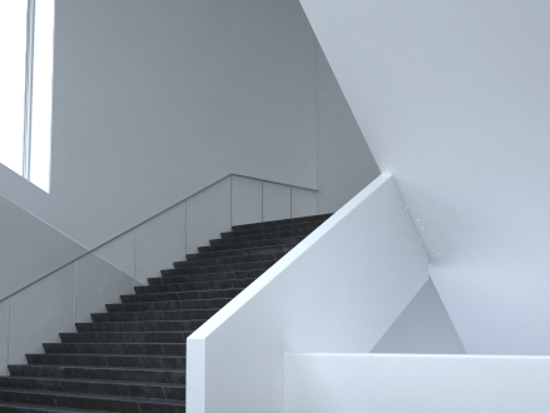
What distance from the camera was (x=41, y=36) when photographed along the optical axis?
1943 cm

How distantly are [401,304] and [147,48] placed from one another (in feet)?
25.3

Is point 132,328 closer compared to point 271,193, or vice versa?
point 132,328

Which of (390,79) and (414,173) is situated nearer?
(390,79)

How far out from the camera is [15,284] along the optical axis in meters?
18.2

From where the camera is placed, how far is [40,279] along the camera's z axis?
1863 centimetres

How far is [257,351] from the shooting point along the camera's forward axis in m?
12.6

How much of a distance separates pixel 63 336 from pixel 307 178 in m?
8.64

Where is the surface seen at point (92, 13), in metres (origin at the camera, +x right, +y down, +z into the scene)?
(-3.33, -3.53, 20.11)

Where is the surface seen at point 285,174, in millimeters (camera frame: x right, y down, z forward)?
(224, -722, 24973)

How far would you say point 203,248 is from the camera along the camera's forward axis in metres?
22.0

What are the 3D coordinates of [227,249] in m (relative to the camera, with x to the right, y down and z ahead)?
(-0.92, 0.83, 21.50)

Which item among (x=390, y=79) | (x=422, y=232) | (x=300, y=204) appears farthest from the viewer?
(x=300, y=204)

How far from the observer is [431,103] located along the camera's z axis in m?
14.5

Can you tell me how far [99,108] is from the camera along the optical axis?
66.0 feet

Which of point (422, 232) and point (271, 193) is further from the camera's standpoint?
point (271, 193)

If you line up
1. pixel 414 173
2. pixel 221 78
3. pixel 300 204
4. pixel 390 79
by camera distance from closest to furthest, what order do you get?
pixel 390 79 < pixel 414 173 < pixel 221 78 < pixel 300 204

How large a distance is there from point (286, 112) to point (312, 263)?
37.8 ft

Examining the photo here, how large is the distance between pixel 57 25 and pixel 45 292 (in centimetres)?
466

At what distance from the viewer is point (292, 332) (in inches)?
528

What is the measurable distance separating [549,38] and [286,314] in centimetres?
441

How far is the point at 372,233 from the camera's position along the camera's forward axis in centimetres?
1598

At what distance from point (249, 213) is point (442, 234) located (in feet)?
23.5
